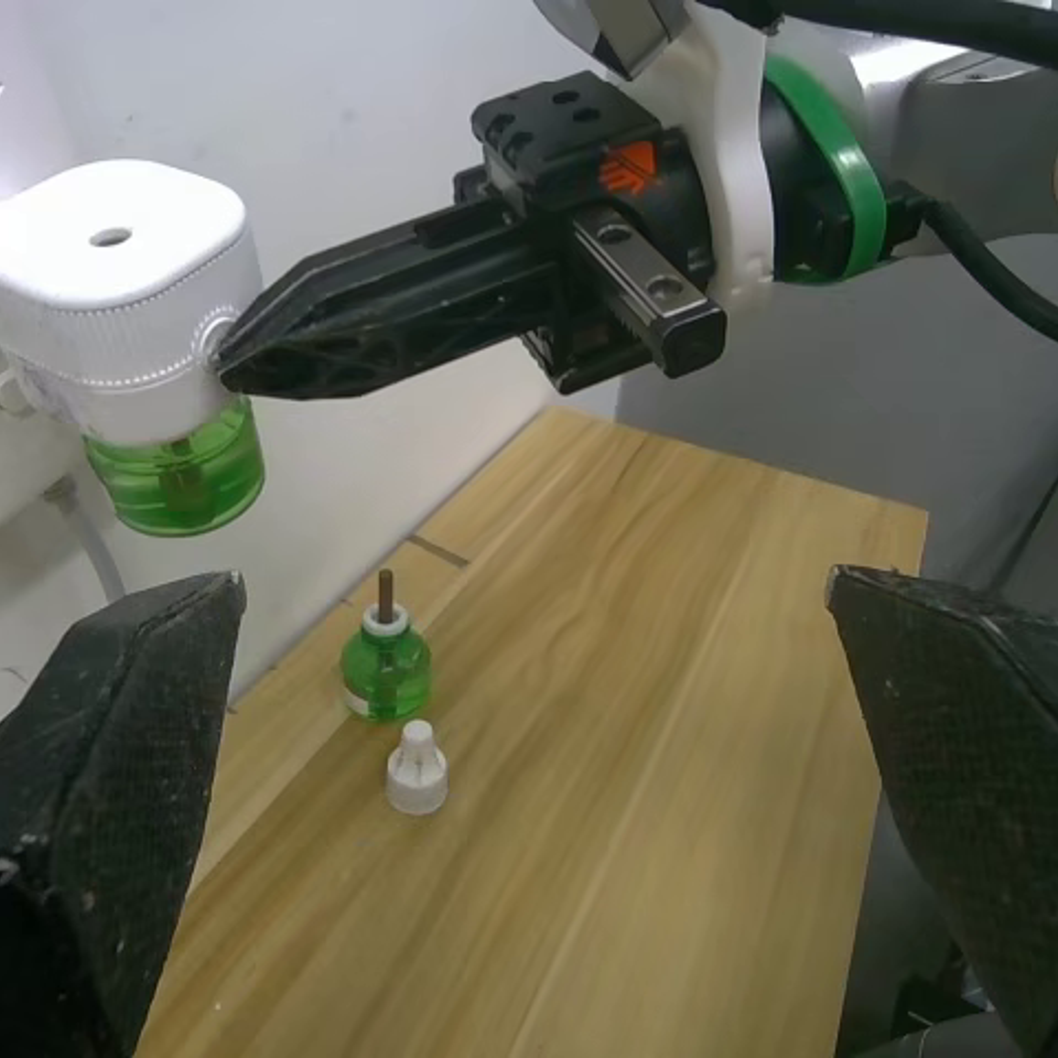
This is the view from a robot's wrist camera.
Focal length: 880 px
Check whether the small white cap at pixel 413,768 measures more than 10 millimetres from side to side. (yes/no)
Yes
What distance separates the small white cap at pixel 413,768 from the camera? Give it in millimetres.
Around 376 millimetres
depth from camera for the white mosquito repellent heater at pixel 115,276
Give it in millimetres.
Around 179 millimetres
